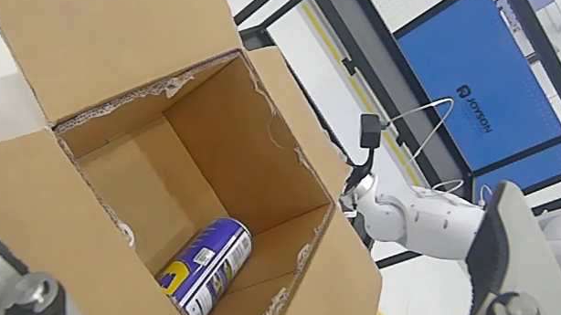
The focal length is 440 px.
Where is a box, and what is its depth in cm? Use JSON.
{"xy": [172, 130], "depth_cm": 60.5}
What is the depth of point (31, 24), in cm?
27.7
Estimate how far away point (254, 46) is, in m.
1.359
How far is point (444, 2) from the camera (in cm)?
285.0
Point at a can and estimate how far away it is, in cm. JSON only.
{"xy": [200, 273], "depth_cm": 45.6}
